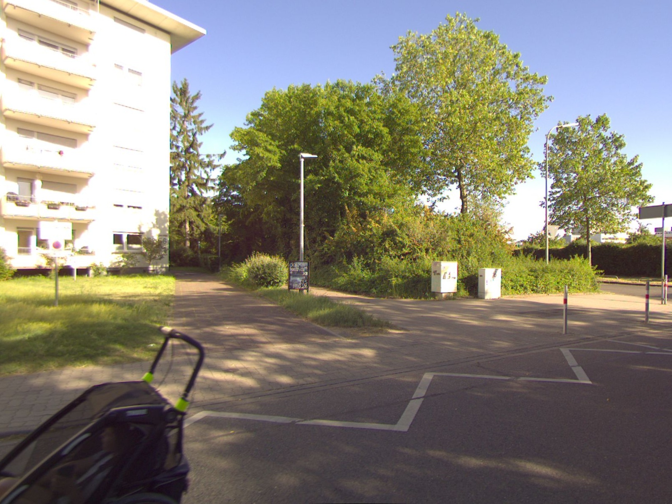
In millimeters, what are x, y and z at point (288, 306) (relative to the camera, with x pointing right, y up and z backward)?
(-1260, -1397, -11170)

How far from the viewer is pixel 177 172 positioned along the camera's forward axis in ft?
159

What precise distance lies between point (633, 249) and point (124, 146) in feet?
131

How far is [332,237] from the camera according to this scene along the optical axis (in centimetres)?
2233

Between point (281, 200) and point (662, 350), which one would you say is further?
point (281, 200)

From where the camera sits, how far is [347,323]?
347 inches

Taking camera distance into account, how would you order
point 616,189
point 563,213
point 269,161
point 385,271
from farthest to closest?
point 563,213 > point 616,189 > point 269,161 > point 385,271

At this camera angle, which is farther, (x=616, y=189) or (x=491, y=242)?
(x=616, y=189)

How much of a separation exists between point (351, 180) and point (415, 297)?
29.4ft

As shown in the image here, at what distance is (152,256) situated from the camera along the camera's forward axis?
28.4 meters

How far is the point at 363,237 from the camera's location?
19646mm

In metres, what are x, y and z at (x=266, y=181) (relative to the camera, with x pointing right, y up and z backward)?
(-3.66, 3.65, -22.50)

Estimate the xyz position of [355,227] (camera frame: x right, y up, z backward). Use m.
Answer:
(0.99, 1.18, -20.41)

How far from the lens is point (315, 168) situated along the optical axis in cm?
2242

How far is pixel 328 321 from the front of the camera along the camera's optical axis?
355 inches

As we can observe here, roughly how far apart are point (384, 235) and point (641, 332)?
12429 millimetres

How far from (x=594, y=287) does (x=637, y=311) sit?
26.9 ft

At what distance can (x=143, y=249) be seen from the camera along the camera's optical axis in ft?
99.2

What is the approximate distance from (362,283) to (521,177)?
55.0 feet

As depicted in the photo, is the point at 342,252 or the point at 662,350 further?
the point at 342,252

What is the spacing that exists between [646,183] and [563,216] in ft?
18.4

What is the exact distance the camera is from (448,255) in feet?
54.6

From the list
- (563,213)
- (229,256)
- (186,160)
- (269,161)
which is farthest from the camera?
(229,256)
